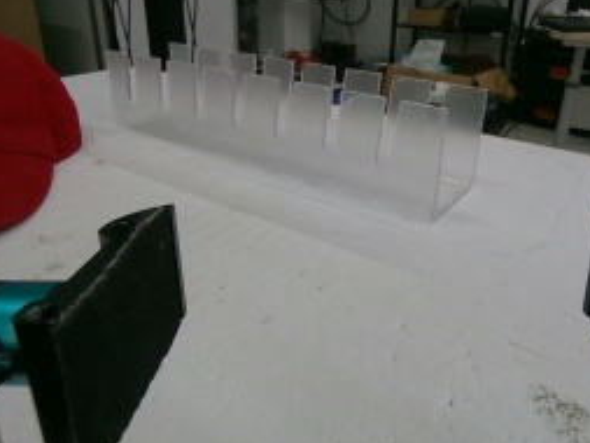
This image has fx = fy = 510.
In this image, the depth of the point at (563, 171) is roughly 36 centimetres.
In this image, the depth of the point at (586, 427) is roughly 16 centimetres.
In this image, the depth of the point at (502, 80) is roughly 252 centimetres.
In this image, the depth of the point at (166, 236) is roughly 10 centimetres.
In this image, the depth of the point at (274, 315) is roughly 21 centimetres.
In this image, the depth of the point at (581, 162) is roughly 37 centimetres.
